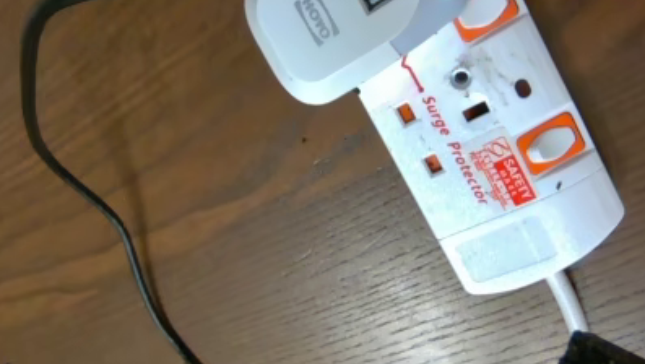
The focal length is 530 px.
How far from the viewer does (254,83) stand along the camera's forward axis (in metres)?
0.245

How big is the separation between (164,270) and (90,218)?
2.10 inches

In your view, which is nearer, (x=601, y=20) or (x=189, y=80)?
(x=601, y=20)

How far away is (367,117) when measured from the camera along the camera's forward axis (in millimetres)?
237

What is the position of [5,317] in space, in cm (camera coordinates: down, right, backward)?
(9.2, -21.5, -33.5)

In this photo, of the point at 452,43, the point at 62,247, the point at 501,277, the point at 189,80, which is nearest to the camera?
the point at 452,43

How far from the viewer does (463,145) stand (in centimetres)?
20.5

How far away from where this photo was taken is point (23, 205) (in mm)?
302

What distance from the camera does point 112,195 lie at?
28.3 cm

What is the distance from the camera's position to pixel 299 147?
24.8 centimetres

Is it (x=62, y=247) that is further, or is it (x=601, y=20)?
(x=62, y=247)

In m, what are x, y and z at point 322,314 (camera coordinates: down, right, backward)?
(0.069, 0.000, -0.271)

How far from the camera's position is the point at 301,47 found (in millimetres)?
175

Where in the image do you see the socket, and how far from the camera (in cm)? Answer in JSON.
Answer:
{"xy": [493, 158], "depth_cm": 20.4}

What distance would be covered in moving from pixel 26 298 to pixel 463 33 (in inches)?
11.97

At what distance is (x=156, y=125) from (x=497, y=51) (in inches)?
6.41

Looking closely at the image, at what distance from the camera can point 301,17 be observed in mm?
172

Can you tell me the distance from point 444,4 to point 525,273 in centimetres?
11.1

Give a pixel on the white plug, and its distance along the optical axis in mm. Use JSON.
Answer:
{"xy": [338, 12], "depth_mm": 169}
